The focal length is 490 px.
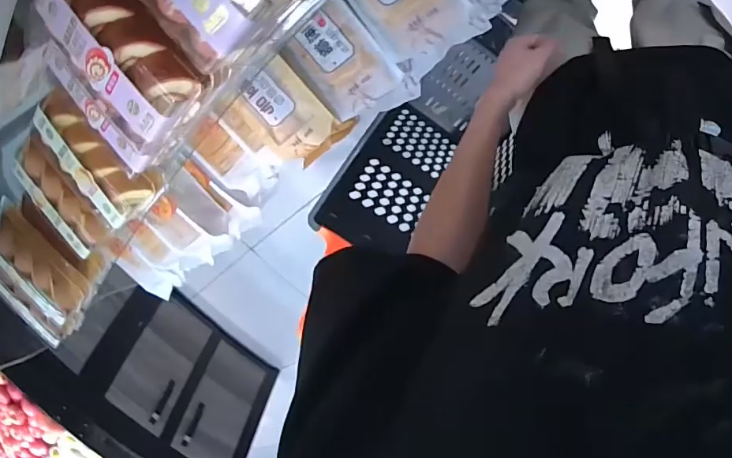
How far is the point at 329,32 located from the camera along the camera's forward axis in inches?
21.35

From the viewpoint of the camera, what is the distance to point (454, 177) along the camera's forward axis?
1.540 ft

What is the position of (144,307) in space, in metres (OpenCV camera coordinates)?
(-0.935, 0.339, 1.860)

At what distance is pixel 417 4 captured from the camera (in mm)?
491

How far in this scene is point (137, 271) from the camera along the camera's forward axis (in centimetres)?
93.9

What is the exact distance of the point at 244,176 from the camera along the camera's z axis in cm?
82.7

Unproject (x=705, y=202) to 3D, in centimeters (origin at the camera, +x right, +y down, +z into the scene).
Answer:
(20.0, -1.1, 23.7)

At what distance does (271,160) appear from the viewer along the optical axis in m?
0.812

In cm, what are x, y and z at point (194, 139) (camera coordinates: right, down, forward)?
(-31.1, -14.7, 82.1)

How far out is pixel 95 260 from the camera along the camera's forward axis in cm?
72.4

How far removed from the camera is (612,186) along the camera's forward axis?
29.3 cm

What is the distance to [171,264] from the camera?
92.4 centimetres
